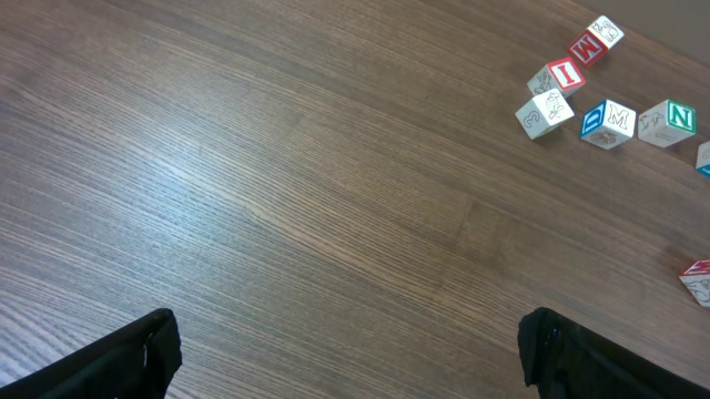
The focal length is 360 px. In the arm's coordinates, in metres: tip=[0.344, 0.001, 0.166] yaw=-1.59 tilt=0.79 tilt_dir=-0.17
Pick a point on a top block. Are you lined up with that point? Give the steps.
Top block: at (602, 34)
Spot straight below the gripper: (317, 322)
Offset right in the picture ≈ 0.266 m
Offset up in the picture ≈ 0.268 m
Picture right, in the arm's axes = (cos(yaw), sin(yaw)) = (cos(-1.59), sin(-1.59)) = (-0.019, -1.000)
Picture up, in the arm's axes = (-sin(yaw), cos(yaw)) = (1.000, -0.019)
Move = offset right * picture right + offset up * picture up = 0.266 * (-0.019, -1.000) + 0.268 * (1.000, -0.019) = (0.263, -0.271) m
Target = tip + move = (0.344, 0.001) + (0.263, -0.271) = (0.607, -0.270) m
Distance to move = sqrt(0.263^2 + (-0.271)^2) = 0.378 m
Lined up (within 0.02 m)? 0.378 >= 0.02, so no
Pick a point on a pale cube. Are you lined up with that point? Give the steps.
Pale cube: at (546, 111)
Spot straight below the gripper: (317, 322)
Offset right in the picture ≈ 0.191 m
Offset up in the picture ≈ 0.176 m
Picture right, in the arm's axes = (cos(yaw), sin(yaw)) = (cos(-1.59), sin(-1.59)) = (-0.019, -1.000)
Picture up, in the arm's axes = (-sin(yaw), cos(yaw)) = (1.000, -0.019)
Move = offset right * picture right + offset up * picture up = 0.191 * (-0.019, -1.000) + 0.176 * (1.000, -0.019) = (0.172, -0.194) m
Target = tip + move = (0.344, 0.001) + (0.172, -0.194) = (0.516, -0.193) m
Distance to move = sqrt(0.172^2 + (-0.194)^2) = 0.259 m
Lined up (within 0.02 m)? 0.259 >= 0.02, so no
